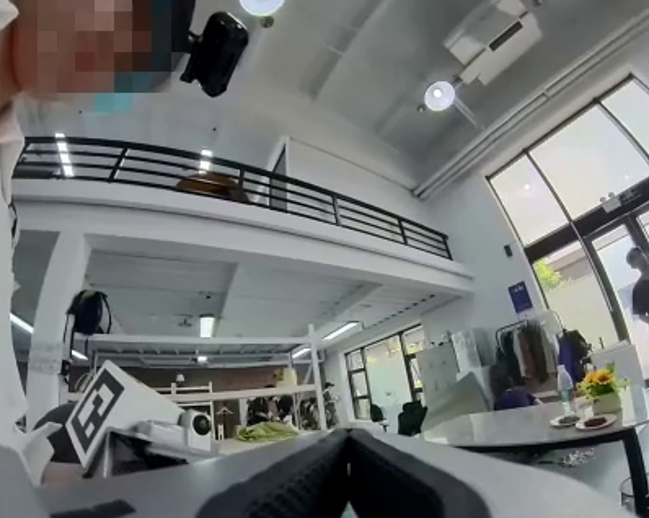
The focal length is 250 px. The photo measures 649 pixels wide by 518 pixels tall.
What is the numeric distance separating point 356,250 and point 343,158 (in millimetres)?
2523

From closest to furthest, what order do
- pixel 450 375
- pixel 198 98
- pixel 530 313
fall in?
pixel 530 313
pixel 450 375
pixel 198 98

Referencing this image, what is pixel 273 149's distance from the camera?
5.151 meters

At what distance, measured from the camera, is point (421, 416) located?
2960 millimetres

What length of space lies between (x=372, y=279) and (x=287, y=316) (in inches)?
88.26

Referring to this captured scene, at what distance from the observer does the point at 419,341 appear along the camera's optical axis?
5058mm

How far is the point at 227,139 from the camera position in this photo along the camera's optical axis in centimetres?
505.6

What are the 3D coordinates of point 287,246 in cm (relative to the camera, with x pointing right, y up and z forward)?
(-36.6, 12.6, 248.7)

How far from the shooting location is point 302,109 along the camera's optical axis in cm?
476.4

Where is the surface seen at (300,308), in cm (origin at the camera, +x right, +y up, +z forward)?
(-43.8, -89.0, 439.8)

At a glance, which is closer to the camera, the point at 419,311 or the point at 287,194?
the point at 287,194

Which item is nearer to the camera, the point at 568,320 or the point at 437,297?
the point at 568,320

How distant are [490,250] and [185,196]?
4613 millimetres

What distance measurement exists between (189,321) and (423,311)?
4465 millimetres

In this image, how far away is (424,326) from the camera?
4.834 metres

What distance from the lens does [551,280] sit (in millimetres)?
3069

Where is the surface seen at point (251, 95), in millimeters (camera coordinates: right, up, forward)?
(-1412, 3187, 4443)

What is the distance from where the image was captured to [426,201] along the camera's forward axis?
17.923 feet

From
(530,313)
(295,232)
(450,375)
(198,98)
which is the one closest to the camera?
(295,232)

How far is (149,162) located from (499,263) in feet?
17.543

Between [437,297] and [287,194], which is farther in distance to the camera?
[437,297]

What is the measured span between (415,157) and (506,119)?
237.1 cm

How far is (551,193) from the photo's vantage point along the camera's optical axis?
327.9cm
